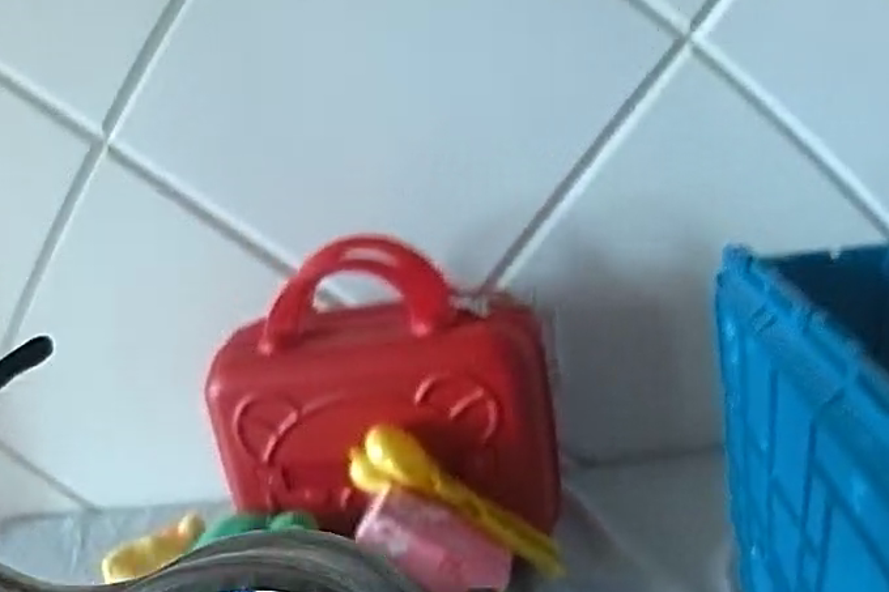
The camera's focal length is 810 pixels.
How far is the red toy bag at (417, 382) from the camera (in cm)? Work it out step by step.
Physical span: about 28.7 cm
Endpoints: (207, 382), (548, 382)
Apparent span = 548 - 207 = 341 px
Distance from the camera = focal length * physical span / apparent span = 810 * 28.7 / 341 = 68.2 cm
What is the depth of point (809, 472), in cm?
34.8
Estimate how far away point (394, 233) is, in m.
0.781
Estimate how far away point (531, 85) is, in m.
0.710
